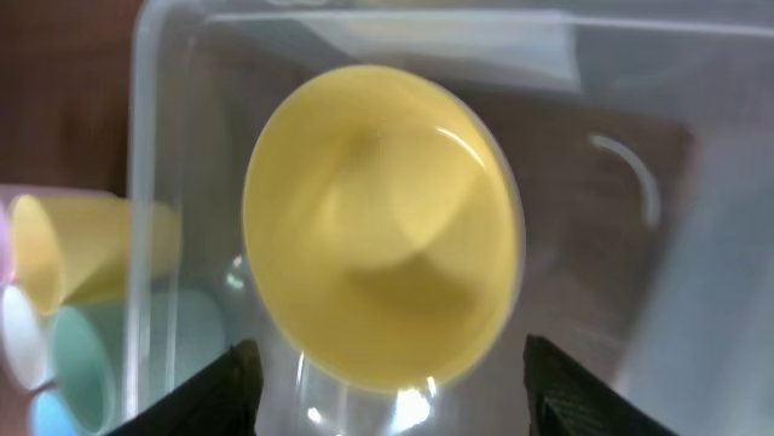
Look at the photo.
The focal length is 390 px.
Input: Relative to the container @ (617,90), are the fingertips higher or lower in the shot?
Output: The fingertips are lower in the shot.
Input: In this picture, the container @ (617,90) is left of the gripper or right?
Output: Hmm, right.
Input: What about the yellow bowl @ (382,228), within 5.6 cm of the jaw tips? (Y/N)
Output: N
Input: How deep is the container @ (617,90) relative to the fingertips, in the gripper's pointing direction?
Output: Roughly 8.4 cm ahead of the tips.
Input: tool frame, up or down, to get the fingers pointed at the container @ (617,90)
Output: It's up in the gripper's frame.
